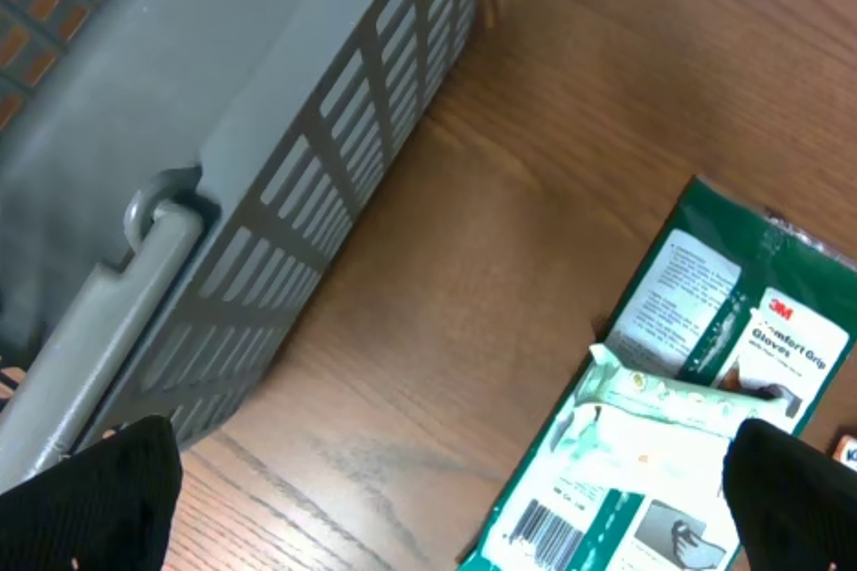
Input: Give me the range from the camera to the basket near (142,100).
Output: ~40.0 centimeters.
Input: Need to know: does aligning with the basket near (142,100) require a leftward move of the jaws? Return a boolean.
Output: True
